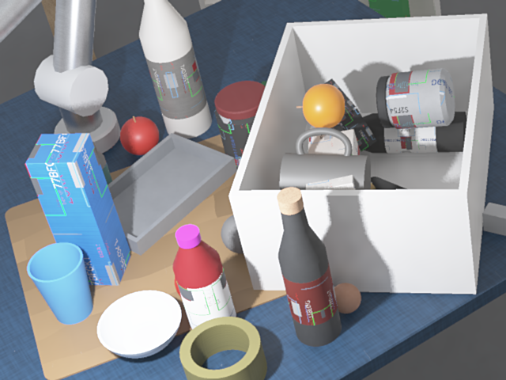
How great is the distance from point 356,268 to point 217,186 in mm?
332

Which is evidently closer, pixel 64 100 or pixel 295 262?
pixel 295 262

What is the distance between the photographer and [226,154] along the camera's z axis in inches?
71.01

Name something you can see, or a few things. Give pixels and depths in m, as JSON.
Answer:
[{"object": "ball", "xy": [347, 298], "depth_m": 1.514}]

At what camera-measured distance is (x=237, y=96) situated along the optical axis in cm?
176.6

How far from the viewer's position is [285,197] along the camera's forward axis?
4.533 ft

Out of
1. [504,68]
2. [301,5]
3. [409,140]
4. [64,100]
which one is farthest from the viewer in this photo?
[504,68]

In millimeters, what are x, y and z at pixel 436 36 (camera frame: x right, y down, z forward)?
(272, -227, 1736)

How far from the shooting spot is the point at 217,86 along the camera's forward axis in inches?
78.83

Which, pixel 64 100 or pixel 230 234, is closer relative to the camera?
pixel 230 234

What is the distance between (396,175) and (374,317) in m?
0.28

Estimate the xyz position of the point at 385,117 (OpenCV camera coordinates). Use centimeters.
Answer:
(18.9, -10.3, 167.4)

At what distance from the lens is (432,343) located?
2626 mm

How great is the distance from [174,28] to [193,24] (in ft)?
1.29

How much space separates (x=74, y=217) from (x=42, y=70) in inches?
14.70

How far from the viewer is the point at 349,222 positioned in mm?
1484

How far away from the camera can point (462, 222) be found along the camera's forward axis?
4.736ft

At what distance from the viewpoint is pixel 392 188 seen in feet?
5.56
